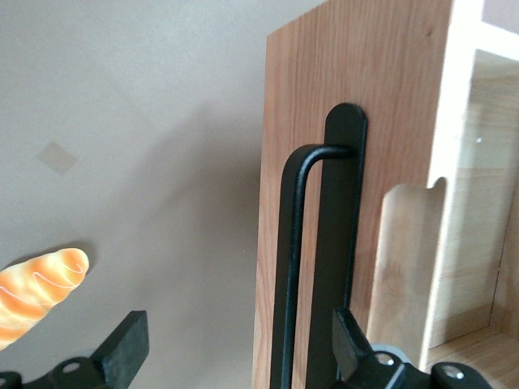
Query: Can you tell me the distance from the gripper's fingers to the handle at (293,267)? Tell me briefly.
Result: Roughly 3.3 centimeters.
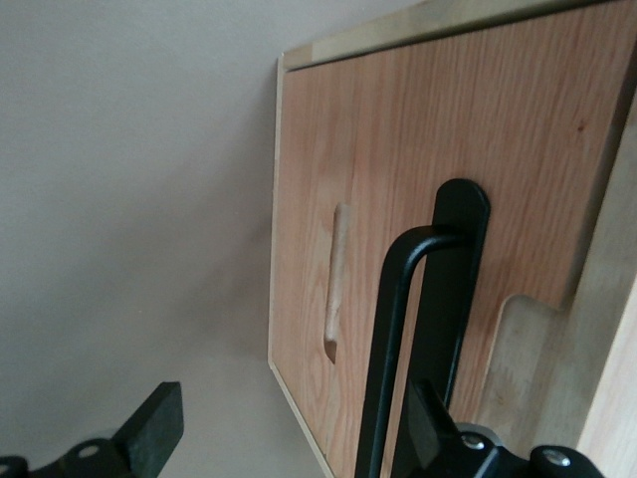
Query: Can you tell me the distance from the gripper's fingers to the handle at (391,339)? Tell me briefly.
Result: Roughly 4.5 centimeters.
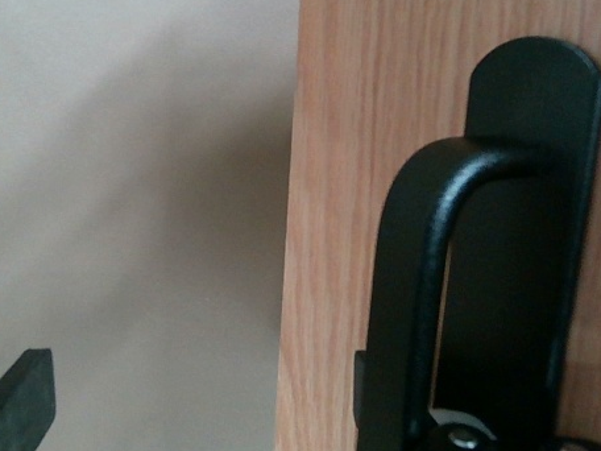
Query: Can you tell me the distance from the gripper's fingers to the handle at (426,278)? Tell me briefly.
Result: Roughly 8.9 centimeters.
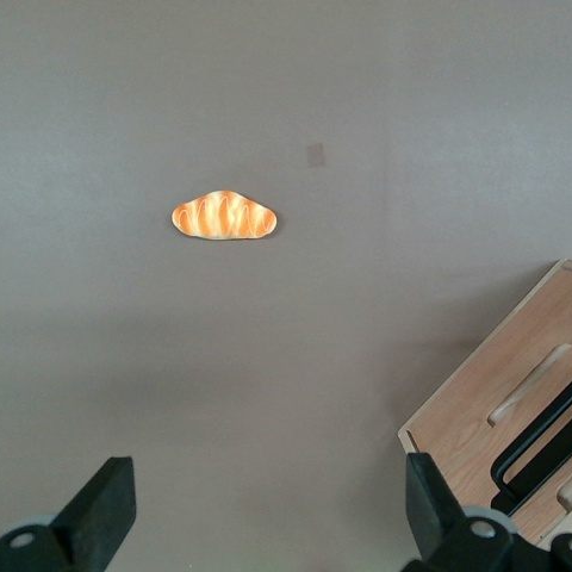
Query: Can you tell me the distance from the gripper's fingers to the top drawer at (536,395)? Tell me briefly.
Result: Roughly 39.8 centimeters.
